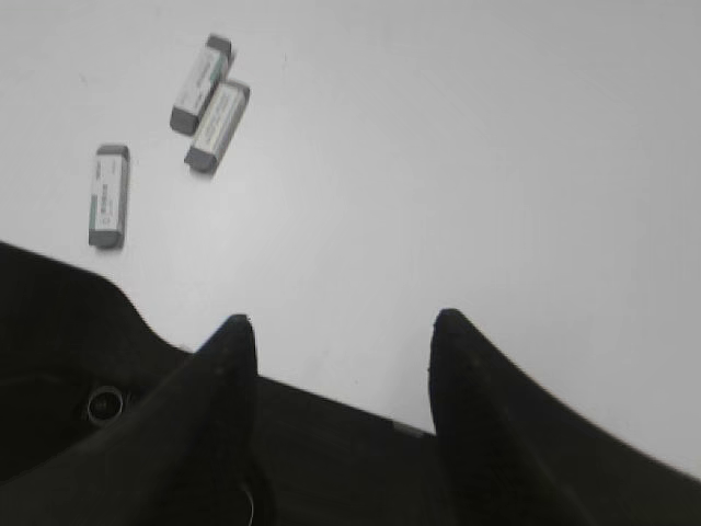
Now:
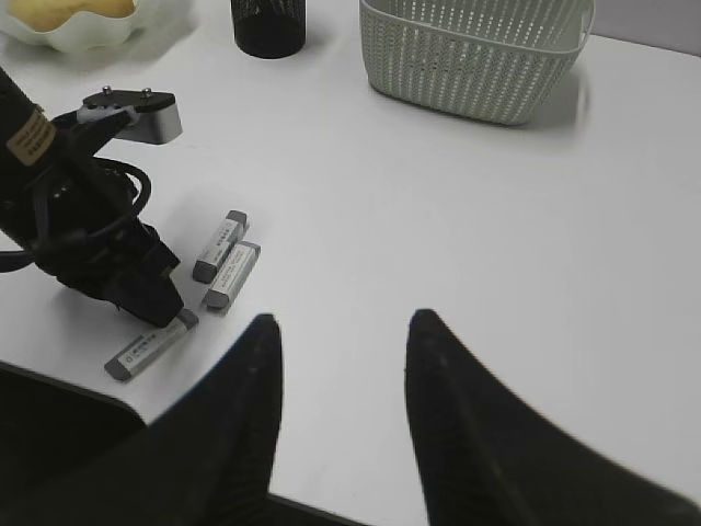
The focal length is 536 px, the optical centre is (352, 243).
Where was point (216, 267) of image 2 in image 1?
[197, 117]
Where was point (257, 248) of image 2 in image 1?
[247, 90]
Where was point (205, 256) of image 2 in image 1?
[183, 101]
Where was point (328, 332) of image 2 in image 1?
[332, 202]
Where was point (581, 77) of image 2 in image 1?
out of view
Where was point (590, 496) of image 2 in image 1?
on the gripper
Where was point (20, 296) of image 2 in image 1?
out of view
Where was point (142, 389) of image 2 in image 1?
[123, 263]
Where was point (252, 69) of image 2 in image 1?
out of view
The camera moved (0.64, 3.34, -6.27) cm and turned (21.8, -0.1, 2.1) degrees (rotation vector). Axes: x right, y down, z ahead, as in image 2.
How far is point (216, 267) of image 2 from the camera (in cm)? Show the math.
In image 1: (197, 117)
Lens distortion: small
Without the rotation = (197, 117) rotated by (-21.8, 0.1, -2.1) degrees = (199, 329)
Parallax in y = 329 - 267 = 62 px
Pixels from centre = 329 - 243 = 86 px
Depth = (focal length · move down - pixels from centre · move ahead) / parallax = (536 · 3.34 - 86 · (-6.27)) / 62 = (1790.24 - (-539.22)) / 62 = 2329.46 / 62 = 37.6 cm
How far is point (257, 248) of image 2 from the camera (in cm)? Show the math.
In image 1: (247, 90)
Lens distortion: small
Without the rotation = (247, 90) rotated by (-21.8, 0.1, -2.1) degrees = (250, 302)
Parallax in y = 302 - 248 = 54 px
Pixels from centre = 302 - 243 = 59 px
Depth = (focal length · move down - pixels from centre · move ahead) / parallax = (536 · 3.34 - 59 · (-6.27)) / 54 = (1790.24 - (-369.93)) / 54 = 2160.17 / 54 = 40.0 cm
